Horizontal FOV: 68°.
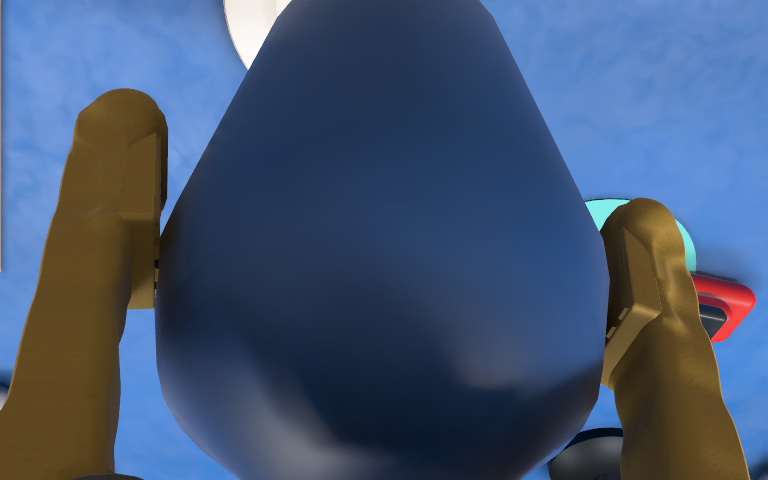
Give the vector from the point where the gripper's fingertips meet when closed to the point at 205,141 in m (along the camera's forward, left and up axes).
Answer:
(0.305, 0.139, 0.066)

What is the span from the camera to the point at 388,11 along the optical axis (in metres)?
0.133

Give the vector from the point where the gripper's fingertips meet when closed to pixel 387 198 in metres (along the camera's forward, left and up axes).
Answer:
(-0.056, 0.001, -0.004)

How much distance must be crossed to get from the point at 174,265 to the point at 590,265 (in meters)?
0.068

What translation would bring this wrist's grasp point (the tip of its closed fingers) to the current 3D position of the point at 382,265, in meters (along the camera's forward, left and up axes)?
(-0.058, 0.002, -0.013)

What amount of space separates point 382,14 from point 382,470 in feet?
0.319

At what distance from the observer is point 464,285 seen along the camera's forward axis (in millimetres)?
79

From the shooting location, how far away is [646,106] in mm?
426

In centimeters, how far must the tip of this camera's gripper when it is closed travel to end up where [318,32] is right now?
4.0

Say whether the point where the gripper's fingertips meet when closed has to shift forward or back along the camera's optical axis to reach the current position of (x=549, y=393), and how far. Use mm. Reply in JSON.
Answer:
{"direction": "back", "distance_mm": 48}

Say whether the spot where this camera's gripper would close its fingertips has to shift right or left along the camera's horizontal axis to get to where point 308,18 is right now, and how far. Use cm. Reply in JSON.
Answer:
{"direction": "left", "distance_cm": 2.0}

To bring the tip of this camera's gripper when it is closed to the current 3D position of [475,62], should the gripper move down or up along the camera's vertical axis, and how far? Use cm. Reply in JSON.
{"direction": "up", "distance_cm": 2.6}

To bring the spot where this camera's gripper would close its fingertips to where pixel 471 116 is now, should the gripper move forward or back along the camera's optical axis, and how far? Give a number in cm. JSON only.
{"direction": "back", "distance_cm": 4.2}

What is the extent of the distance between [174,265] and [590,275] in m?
0.068

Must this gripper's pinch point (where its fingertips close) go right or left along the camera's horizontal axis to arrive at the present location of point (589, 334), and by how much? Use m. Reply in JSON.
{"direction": "right", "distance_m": 0.030}

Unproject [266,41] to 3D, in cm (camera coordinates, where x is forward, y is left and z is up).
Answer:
(16.1, 3.3, 5.6)

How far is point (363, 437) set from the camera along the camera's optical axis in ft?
0.252

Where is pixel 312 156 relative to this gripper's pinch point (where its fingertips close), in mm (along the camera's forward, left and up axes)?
(-50, 12, 2)

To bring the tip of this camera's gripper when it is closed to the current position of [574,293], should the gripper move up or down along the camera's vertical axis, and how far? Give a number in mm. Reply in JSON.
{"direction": "down", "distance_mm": 18}

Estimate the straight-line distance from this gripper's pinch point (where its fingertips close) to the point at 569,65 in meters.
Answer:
0.323
